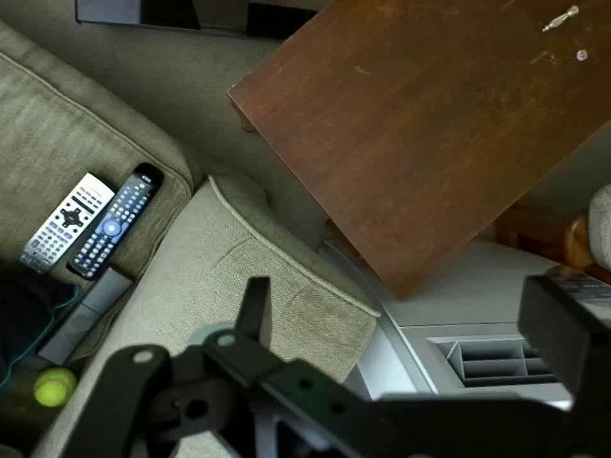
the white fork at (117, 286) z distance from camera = Can't see any white fork
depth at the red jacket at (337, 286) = No red jacket in view
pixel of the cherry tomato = Not in view
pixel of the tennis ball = (55, 387)
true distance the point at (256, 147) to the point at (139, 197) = 50 centimeters
